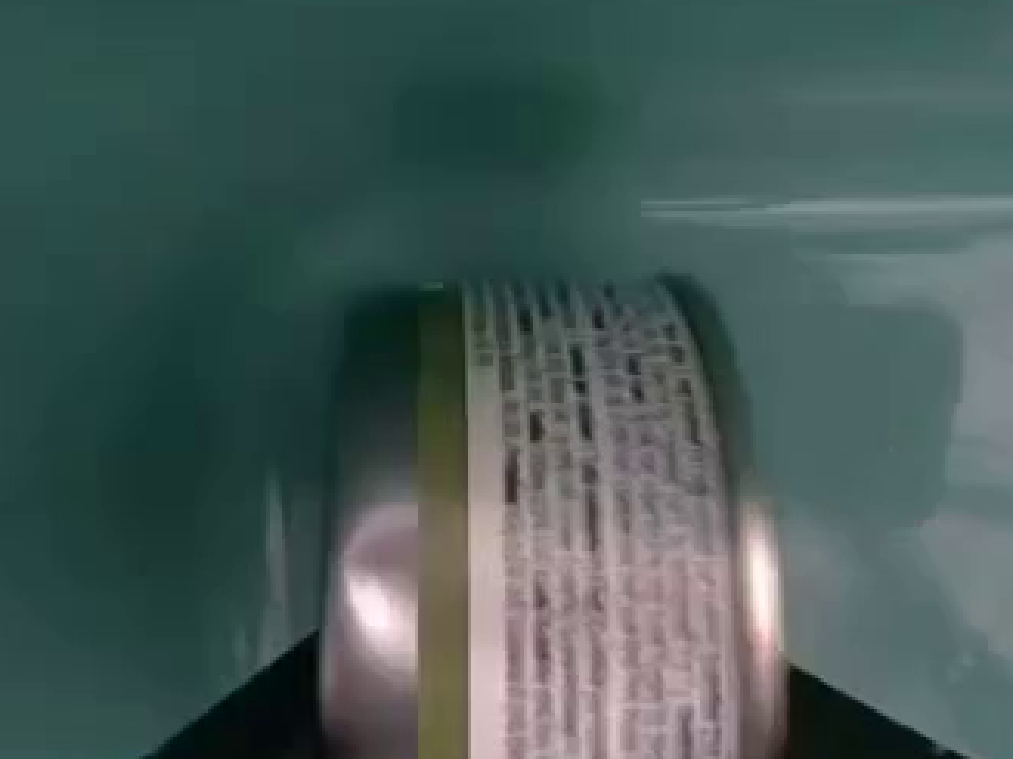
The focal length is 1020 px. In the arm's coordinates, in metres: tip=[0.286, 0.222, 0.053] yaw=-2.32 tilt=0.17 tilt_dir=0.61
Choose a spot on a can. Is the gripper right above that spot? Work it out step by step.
Can: pixel (534, 655)
Spot straight below the gripper: (532, 688)
Offset right in the image: about 0.002 m
Offset up in the image: about 0.020 m
Image right, in the arm's axes = (cos(yaw), sin(yaw)) = (cos(-2.32), sin(-2.32)) = (-0.681, -0.732)
Image up, in the arm's axes = (-sin(yaw), cos(yaw)) = (0.732, -0.681)
Move = offset right * image right + offset up * image up = 0.002 * (-0.681, -0.732) + 0.020 * (0.732, -0.681) = (0.013, -0.015) m
New position = tip + move = (0.286, 0.222) + (0.013, -0.015) = (0.299, 0.207) m
Length of the move = sqrt(0.013^2 + (-0.015)^2) = 0.01985 m
Lined up (within 0.02 m)? 0.01985 < 0.02, so yes
